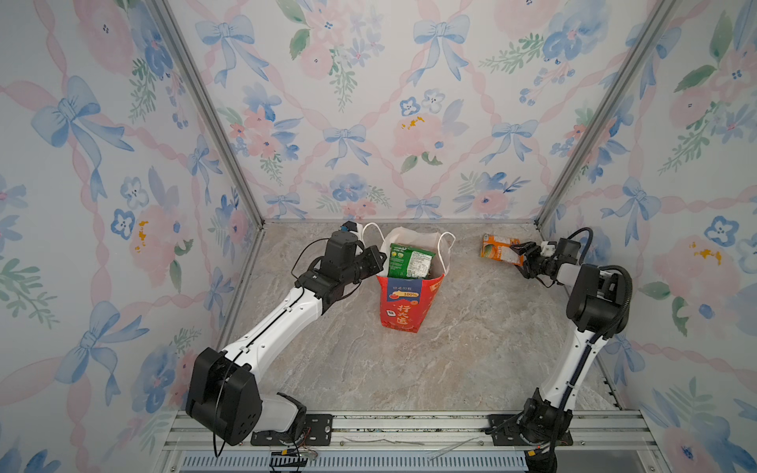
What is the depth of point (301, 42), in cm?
78.3
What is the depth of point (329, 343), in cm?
90.0
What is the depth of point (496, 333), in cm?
92.9
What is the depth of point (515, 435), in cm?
74.2
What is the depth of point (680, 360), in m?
0.673
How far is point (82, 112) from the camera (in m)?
0.514
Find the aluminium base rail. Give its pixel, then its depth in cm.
(364, 442), 74.0 cm
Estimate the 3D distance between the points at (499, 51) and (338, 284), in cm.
76.3
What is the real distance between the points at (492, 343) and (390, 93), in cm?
82.4
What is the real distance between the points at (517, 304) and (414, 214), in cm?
53.1
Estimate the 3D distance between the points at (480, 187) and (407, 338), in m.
0.646
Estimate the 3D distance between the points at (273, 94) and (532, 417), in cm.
110.3
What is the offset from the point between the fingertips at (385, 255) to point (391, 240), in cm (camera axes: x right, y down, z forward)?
2.0, -4.2, 5.2
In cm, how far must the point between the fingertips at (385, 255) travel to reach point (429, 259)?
12.2
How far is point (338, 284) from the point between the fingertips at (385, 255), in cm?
23.6
